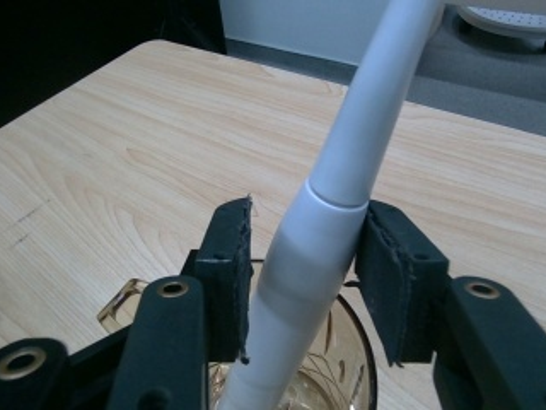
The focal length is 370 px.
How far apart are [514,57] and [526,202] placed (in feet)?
5.190

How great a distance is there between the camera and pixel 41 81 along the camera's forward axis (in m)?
1.157

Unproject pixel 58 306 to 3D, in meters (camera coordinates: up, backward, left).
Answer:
(-0.067, -0.243, 0.141)

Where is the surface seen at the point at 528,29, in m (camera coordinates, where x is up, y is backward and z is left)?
(0.689, -1.448, -1.004)

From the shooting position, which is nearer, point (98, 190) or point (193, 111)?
point (98, 190)

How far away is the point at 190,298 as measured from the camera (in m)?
0.064

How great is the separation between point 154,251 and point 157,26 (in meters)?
1.351

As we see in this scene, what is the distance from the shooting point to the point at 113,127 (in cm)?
37.4

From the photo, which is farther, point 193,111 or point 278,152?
point 193,111

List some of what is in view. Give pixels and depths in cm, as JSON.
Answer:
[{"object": "handle", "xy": [313, 248], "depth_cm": 8.6}]

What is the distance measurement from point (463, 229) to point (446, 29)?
70.65 inches

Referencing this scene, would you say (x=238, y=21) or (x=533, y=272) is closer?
(x=533, y=272)

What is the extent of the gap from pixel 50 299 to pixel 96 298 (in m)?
0.033

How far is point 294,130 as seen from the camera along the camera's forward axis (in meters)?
0.343

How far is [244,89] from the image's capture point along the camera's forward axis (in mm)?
398

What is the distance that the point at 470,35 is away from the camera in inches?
64.84

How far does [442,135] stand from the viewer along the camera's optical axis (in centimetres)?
32.0

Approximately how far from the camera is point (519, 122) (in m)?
1.229
